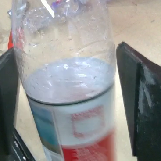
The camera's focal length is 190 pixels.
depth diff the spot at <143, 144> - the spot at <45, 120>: -2.2 cm
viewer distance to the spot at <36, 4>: 10.7 cm
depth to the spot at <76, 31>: 10.8 cm
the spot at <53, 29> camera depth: 10.7 cm
